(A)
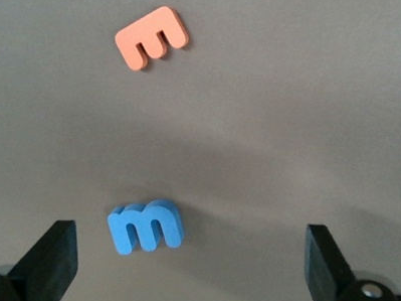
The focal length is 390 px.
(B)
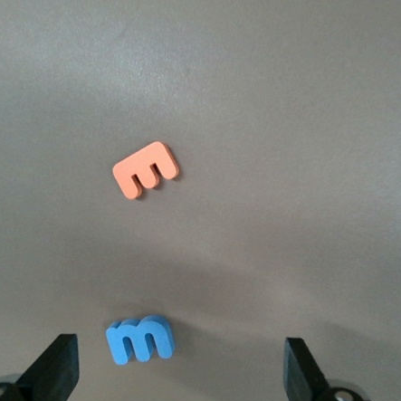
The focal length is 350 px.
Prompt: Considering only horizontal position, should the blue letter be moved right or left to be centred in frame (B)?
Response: Right.

